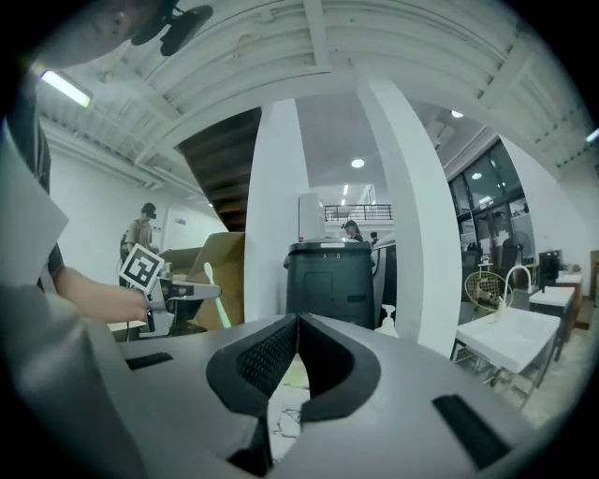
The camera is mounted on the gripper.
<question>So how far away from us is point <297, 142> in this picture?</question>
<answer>It's roughly 204.7 cm from the lens.</answer>
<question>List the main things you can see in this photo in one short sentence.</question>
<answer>The photo shows gripper jaws, a dark bin, a cardboard box, white pillars, white tables, a wire-backed chair and a few people.</answer>
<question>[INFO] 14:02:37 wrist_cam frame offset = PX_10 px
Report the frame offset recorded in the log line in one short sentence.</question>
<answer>The recorded frame offset is PX_10 px.</answer>
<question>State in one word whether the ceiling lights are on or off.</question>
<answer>On</answer>
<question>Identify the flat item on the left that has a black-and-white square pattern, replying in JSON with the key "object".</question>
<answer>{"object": "fiducial marker"}</answer>
